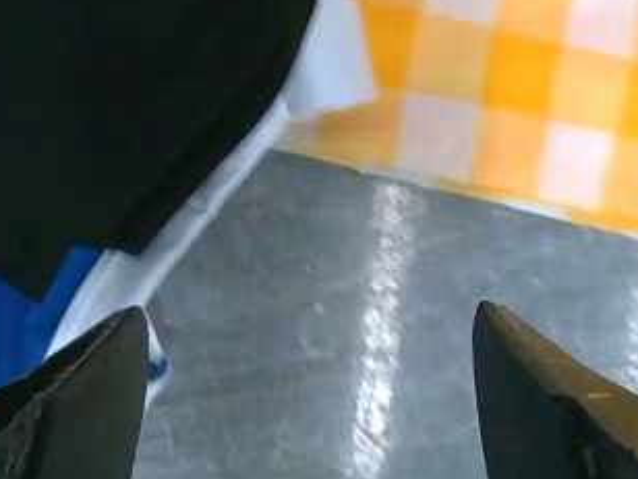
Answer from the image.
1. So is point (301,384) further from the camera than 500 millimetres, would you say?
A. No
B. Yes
A
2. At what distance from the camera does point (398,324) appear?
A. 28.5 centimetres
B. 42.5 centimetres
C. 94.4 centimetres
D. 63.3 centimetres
A
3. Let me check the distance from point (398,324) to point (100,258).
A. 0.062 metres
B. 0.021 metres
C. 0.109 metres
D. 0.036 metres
C
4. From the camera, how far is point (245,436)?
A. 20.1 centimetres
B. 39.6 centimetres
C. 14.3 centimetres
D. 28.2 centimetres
D
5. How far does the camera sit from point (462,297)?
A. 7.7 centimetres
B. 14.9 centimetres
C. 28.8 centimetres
C
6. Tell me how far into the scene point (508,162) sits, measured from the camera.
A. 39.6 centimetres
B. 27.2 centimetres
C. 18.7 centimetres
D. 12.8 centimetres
B
